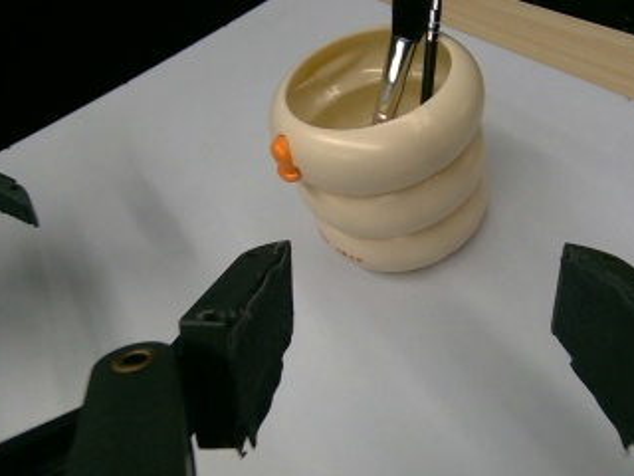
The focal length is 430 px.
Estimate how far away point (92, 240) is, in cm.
32.6
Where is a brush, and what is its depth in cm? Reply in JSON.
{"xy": [399, 64], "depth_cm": 20.8}
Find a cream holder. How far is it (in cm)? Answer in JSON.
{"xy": [393, 187], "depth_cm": 18.7}
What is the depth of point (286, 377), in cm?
22.7
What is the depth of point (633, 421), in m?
0.075
